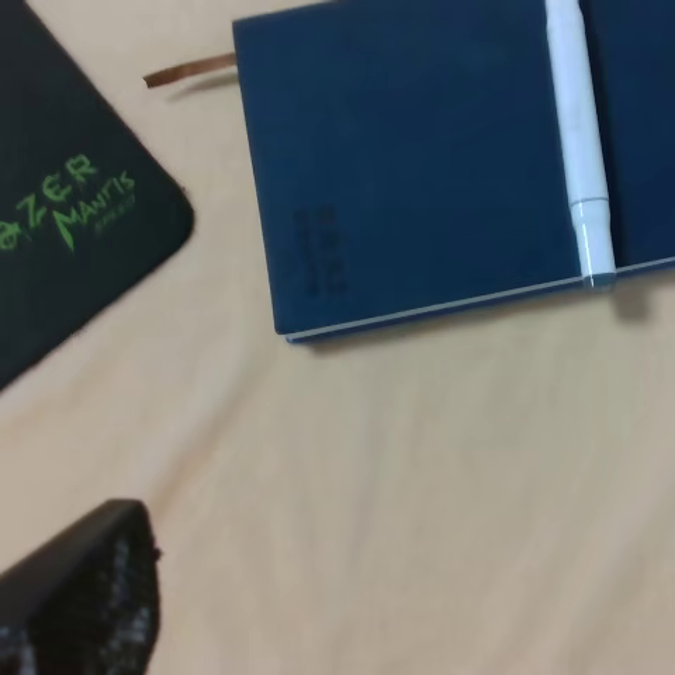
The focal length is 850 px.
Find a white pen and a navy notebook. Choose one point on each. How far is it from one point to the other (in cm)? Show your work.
White pen: at (573, 85), depth ~ 36.0 cm
Navy notebook: at (404, 132), depth ~ 37.4 cm
Offset in the image plane ~ 7.3 cm
Depth offset = 37.4 - 36.0 = 1.4 cm
Total distance = sqrt(offset in the image plane**2 + depth offset**2) = sqrt(7.3**2 + 1.4**2) = 7.4 cm
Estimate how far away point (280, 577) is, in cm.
35.6
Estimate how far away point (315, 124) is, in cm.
37.8
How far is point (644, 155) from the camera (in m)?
0.36
